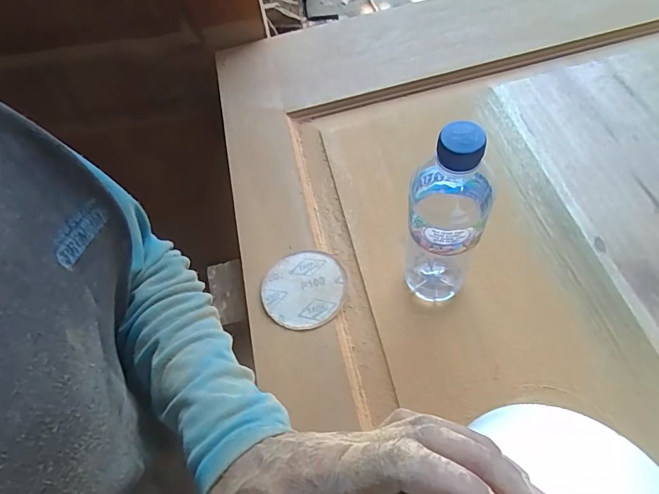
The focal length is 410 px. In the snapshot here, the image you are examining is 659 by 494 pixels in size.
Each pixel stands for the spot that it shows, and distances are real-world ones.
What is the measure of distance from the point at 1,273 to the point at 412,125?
0.509 metres

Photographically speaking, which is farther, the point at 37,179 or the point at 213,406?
the point at 213,406

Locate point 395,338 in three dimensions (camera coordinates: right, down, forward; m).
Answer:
(0.072, 0.098, 0.443)

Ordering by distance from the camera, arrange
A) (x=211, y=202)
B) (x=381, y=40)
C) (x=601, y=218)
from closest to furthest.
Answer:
(x=601, y=218), (x=381, y=40), (x=211, y=202)

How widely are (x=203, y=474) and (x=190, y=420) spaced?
0.119 ft

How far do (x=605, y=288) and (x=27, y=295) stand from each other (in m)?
0.502

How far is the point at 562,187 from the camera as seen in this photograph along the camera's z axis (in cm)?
50.7

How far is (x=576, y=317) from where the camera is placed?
420 mm

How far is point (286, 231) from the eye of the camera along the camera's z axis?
1.708ft

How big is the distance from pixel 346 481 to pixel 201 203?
80.3 cm

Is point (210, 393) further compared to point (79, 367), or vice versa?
point (210, 393)

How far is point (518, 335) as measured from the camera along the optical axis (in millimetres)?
419

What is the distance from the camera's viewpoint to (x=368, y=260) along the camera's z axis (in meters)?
0.493

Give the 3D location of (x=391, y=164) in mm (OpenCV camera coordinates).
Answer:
(84, -111, 554)

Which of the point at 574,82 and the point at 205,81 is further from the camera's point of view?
the point at 205,81

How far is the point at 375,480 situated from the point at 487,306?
306mm

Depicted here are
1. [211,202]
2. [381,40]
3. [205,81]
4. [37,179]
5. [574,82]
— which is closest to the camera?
[37,179]

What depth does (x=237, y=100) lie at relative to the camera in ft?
2.113

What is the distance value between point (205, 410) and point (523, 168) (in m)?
0.472

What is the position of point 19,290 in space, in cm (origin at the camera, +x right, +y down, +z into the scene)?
(-13.8, 1.9, 19.2)

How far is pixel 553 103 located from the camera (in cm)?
56.8

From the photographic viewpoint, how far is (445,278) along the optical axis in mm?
459

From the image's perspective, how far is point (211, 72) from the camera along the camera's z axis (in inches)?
30.00
